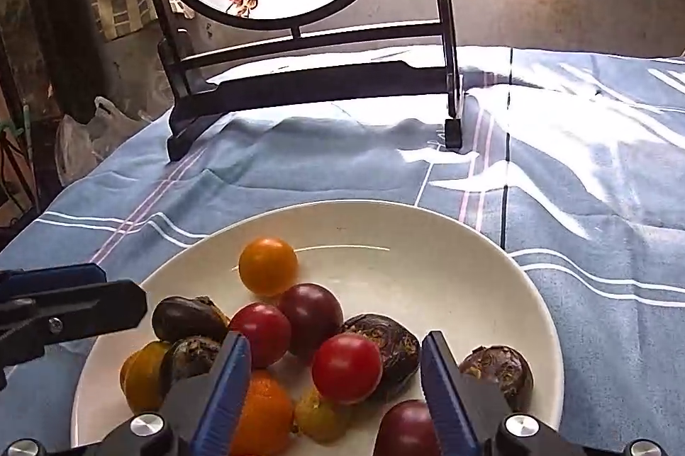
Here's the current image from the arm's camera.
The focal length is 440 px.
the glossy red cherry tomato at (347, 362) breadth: 2.9 centimetres.
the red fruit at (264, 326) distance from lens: 19.6 centimetres.
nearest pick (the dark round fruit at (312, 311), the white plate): The dark round fruit.
